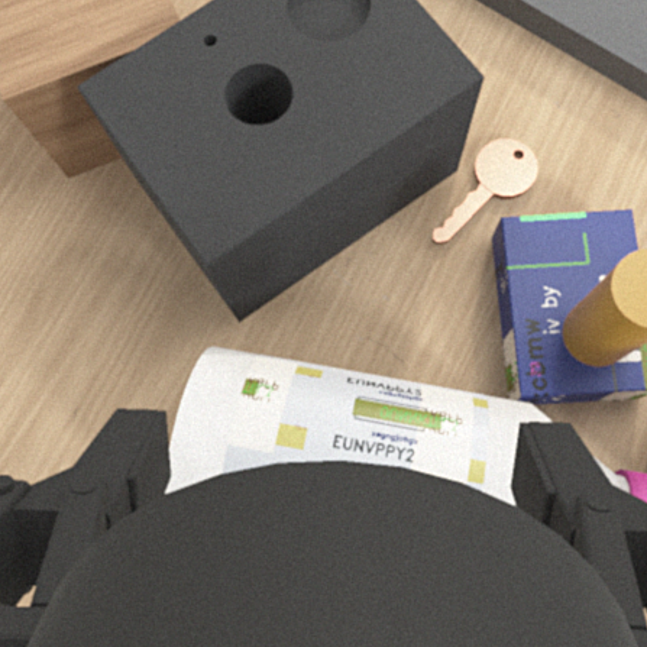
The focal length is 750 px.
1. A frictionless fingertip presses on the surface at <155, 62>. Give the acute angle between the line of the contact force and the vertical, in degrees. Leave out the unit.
0
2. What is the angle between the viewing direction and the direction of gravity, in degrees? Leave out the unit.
15
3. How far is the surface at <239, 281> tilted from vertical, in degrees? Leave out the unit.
0
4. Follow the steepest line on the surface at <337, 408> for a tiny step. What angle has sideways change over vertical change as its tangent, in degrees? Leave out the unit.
61
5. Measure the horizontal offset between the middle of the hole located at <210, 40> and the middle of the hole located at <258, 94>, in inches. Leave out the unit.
1
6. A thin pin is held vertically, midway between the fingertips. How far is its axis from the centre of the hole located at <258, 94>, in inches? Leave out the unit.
4
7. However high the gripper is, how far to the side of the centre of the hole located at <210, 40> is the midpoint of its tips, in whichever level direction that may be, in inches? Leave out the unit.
5
